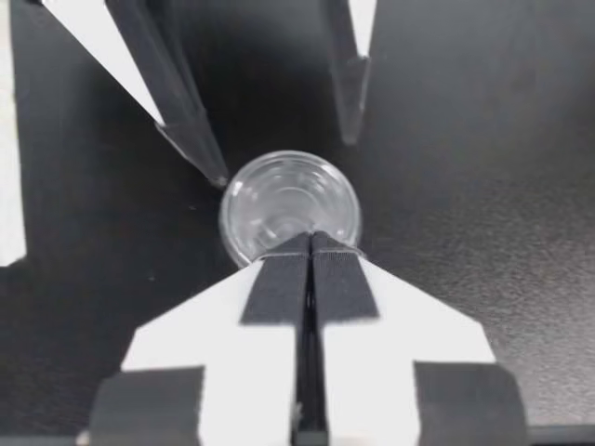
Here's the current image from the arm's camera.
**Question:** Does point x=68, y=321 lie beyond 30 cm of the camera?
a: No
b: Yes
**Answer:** a

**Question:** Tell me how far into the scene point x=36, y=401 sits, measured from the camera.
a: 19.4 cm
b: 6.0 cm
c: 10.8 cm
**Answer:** a

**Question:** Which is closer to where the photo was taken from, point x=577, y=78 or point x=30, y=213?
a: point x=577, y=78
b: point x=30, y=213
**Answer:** b

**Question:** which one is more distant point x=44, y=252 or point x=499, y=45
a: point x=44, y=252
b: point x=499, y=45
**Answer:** b

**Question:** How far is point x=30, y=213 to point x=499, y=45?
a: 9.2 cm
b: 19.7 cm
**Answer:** b

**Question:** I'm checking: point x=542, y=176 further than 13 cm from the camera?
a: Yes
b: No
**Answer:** a

